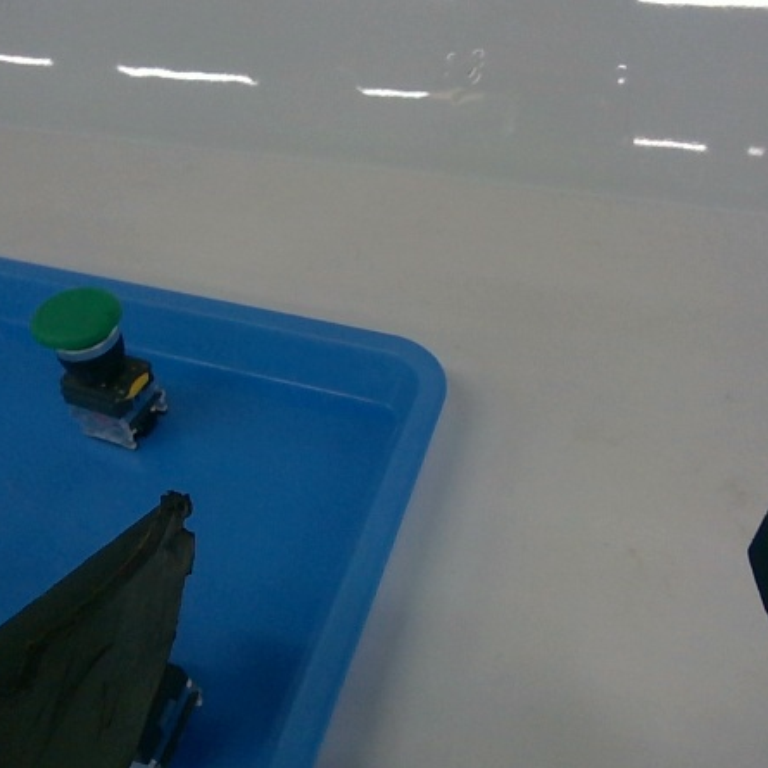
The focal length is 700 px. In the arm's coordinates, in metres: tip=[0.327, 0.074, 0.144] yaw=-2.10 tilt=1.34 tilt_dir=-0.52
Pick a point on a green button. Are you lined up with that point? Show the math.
Green button: pixel (81, 316)
Where the gripper would land if lowered straight down: below the image
Error right in the image ~ -0.156 m
Error up in the image ~ 0.173 m
Image right, in the arm's axes = (cos(yaw), sin(yaw)) = (cos(-2.10), sin(-2.10)) = (-0.505, -0.863)
Image up, in the arm's axes = (-sin(yaw), cos(yaw)) = (0.863, -0.505)
Move = error right * image right + error up * image up = -0.156 * (-0.505, -0.863) + 0.173 * (0.863, -0.505) = (0.228, 0.047) m
New position = tip + move = (0.327, 0.074) + (0.228, 0.047) = (0.555, 0.121) m
Distance to move = sqrt(0.228**2 + 0.047**2) = 0.233 m
Lined up (within 0.02 m)? 0.233 >= 0.02, so no
